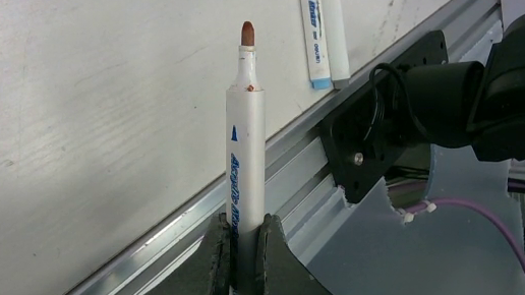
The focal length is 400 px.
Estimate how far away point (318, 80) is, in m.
0.262
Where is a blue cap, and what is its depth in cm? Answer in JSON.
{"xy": [323, 83], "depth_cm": 26.3}
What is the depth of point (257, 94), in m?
0.115
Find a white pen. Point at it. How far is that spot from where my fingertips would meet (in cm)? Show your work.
Where the fingertips would meet: at (256, 226), depth ≈ 14.8 cm
White pen: at (245, 96), depth ≈ 11.4 cm
Forward = object depth − fingertip depth = 11.4 − 14.8 = -3.4 cm
Right of the fingertips ≈ -0.1 cm
Down from the fingertips ≈ -4.3 cm
Distance = √(forward² + right² + down²) = √((-3.4)² + (-0.1)² + (-4.3)²) = 5.5 cm
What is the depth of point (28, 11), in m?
0.149
